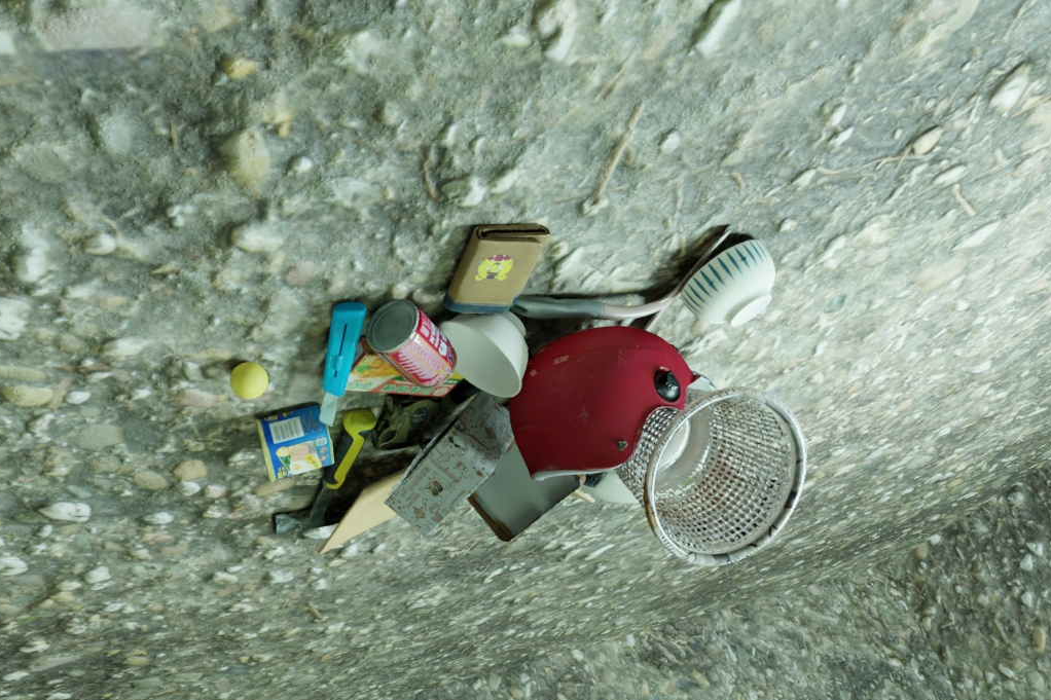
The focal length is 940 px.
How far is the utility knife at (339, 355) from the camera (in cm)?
105.5
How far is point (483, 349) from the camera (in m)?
1.045
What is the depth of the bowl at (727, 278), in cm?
113.8
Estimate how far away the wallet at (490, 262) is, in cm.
99.7
